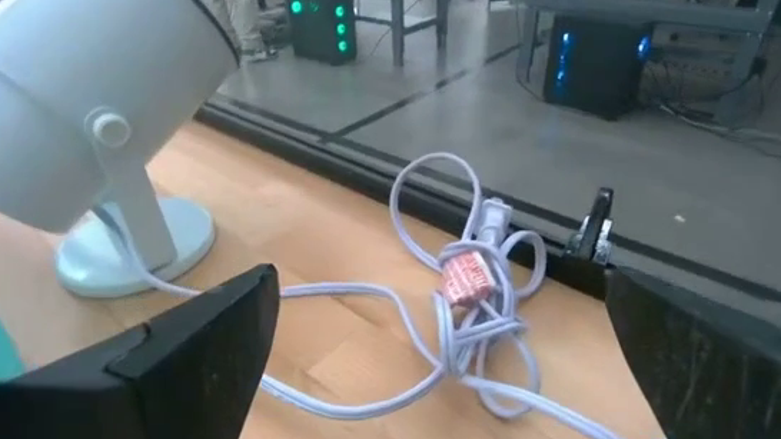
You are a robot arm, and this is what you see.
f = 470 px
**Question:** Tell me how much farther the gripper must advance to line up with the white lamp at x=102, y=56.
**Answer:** approx. 6.2 inches

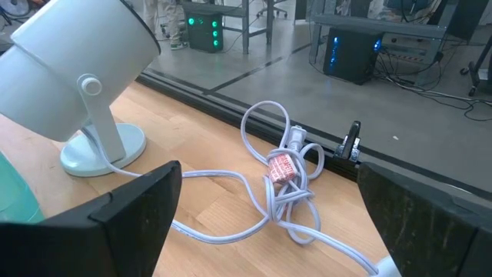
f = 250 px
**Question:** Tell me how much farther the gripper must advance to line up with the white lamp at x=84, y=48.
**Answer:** approx. 6.2 inches

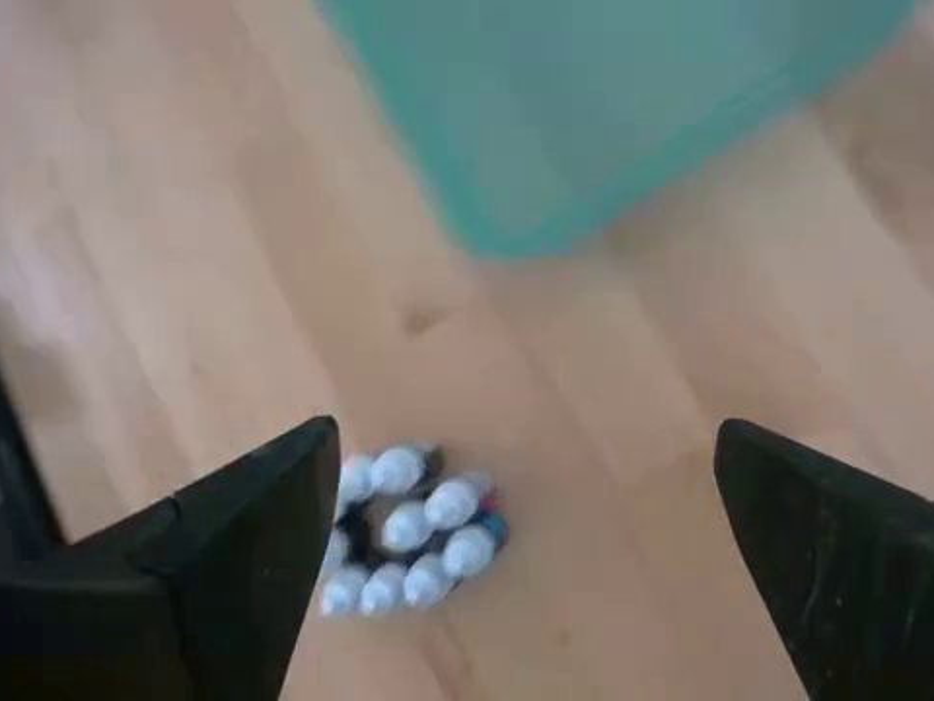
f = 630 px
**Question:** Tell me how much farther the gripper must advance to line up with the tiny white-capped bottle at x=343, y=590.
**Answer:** approx. 4.3 inches

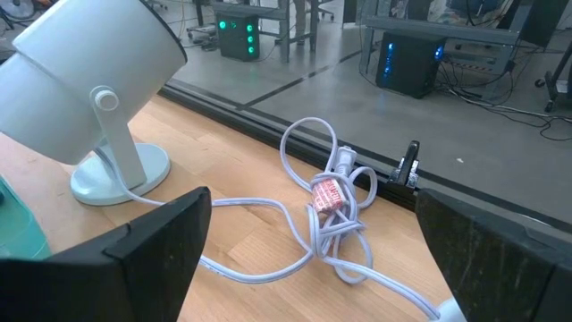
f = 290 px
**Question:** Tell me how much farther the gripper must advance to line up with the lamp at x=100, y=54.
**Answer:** approx. 6.2 inches

